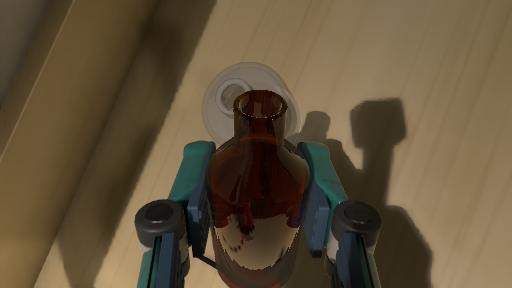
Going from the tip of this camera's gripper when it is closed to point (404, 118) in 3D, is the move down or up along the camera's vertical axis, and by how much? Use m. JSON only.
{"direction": "up", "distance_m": 0.032}

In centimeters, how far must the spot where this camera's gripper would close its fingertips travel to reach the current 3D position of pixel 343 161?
9.1

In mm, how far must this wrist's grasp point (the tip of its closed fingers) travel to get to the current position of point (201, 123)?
121

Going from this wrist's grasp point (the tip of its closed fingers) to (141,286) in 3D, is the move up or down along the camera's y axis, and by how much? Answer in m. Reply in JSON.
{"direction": "down", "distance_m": 0.022}

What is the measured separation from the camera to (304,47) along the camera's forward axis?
230 millimetres

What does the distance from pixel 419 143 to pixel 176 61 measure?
18.9 cm

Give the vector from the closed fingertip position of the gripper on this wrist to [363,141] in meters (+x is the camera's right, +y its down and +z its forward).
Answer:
(0.068, -0.018, 0.070)

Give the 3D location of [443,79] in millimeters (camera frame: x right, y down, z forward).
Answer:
(115, -40, 198)

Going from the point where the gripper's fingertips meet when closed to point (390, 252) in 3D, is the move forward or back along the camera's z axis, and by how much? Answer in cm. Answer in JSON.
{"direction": "forward", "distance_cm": 5.4}

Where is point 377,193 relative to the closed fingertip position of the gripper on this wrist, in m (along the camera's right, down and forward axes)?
(0.074, 0.014, 0.062)

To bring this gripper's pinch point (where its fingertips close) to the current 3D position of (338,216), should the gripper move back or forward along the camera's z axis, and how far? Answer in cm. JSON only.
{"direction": "back", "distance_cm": 3.6}

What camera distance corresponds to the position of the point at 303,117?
0.724 feet

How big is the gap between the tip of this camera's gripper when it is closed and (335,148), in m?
0.092

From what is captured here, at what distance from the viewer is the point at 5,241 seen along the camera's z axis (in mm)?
230

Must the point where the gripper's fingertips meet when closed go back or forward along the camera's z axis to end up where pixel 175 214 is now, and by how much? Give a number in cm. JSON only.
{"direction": "back", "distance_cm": 3.6}

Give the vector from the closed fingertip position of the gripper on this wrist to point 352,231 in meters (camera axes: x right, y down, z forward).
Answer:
(0.028, 0.010, -0.040)

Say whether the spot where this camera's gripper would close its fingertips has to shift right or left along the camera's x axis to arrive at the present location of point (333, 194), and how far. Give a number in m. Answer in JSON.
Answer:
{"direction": "right", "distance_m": 0.026}

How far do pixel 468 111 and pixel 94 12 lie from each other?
25.5 centimetres

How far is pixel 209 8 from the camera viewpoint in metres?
0.262

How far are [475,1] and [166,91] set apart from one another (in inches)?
8.73
